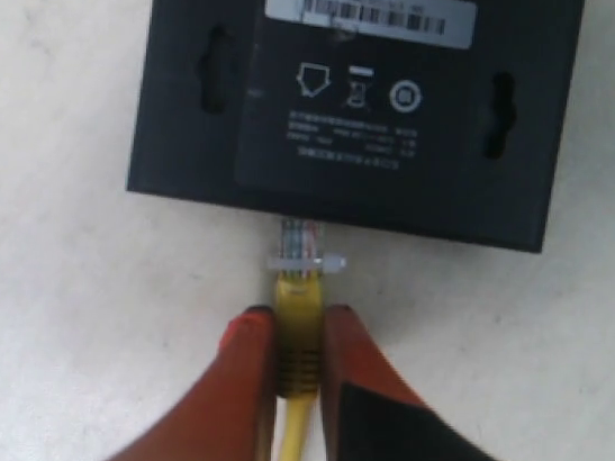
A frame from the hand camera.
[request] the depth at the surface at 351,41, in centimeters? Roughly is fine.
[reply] 10 centimeters
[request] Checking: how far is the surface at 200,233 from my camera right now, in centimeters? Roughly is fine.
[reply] 13 centimeters
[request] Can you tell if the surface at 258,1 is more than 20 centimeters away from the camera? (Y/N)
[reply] N
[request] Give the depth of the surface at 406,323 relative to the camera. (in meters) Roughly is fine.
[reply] 0.13 meters
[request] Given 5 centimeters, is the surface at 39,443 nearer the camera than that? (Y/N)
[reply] N
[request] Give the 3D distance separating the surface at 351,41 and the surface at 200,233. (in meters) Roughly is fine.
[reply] 0.06 meters
